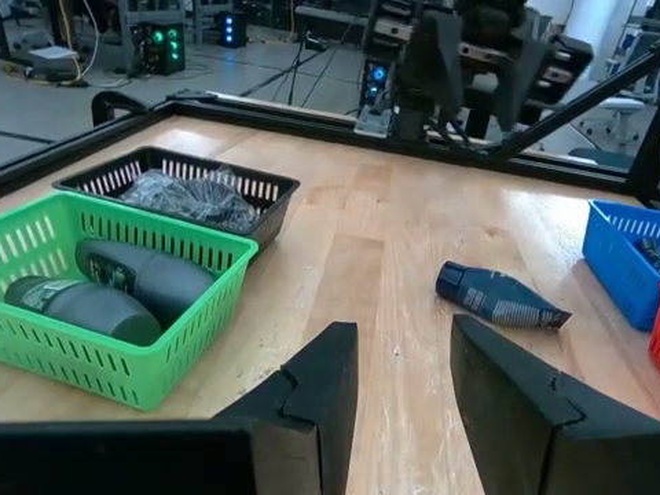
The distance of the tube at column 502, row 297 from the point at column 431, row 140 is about 40 centimetres.
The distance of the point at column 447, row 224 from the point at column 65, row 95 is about 365 centimetres.
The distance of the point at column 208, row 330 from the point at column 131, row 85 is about 377 centimetres.
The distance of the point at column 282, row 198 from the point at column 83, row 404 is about 20 centimetres.
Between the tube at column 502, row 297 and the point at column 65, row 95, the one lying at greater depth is the point at column 65, row 95.
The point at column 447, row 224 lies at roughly 48 centimetres from the camera.
